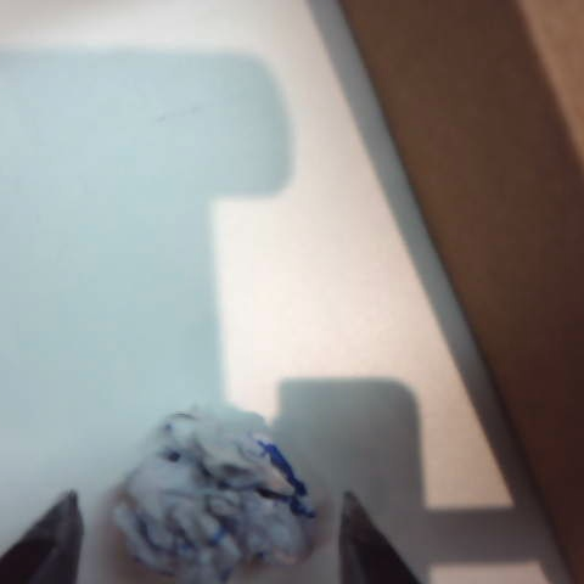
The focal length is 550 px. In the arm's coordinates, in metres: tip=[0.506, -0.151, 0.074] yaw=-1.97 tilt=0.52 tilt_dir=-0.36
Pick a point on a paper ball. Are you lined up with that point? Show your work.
Paper ball: at (218, 493)
Spot straight below the gripper: (219, 479)
Gap right in the picture ≈ -0.001 m
Gap up in the picture ≈ -0.004 m
Picture right, in the arm's axes = (cos(yaw), sin(yaw)) = (cos(-1.97), sin(-1.97)) = (-0.389, -0.921)
Picture up, in the arm's axes = (-sin(yaw), cos(yaw)) = (0.921, -0.389)
Move = gap right × picture right + gap up × picture up = -0.001 × (-0.389, -0.921) + (-0.004) × (0.921, -0.389) = (-0.003, 0.002) m
Target = tip + move = (0.506, -0.151) + (-0.003, 0.002) = (0.503, -0.149) m
Distance to move = √((-0.003)² + 0.002²) = 0.004 m
Lined up (within 0.02 m)? 0.004 < 0.02, so yes
